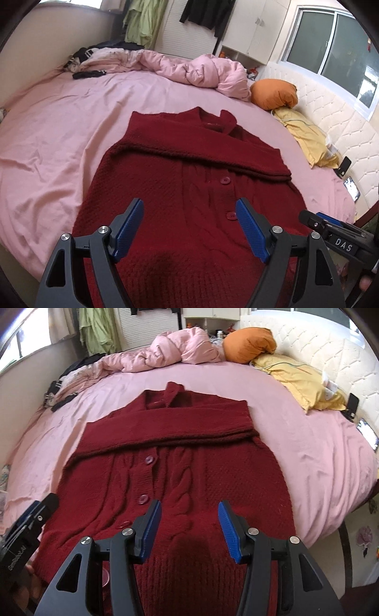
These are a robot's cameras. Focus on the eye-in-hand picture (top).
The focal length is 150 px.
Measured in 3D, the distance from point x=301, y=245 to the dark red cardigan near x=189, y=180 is 24.9 cm.
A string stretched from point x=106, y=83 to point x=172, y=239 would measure 75.5 cm.
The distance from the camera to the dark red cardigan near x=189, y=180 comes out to 29.5 cm.
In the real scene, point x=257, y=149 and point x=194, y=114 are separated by 23.8 cm, point to point.
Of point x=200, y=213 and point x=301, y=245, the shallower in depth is point x=301, y=245.
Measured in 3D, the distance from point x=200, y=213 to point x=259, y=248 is 18.2 cm.
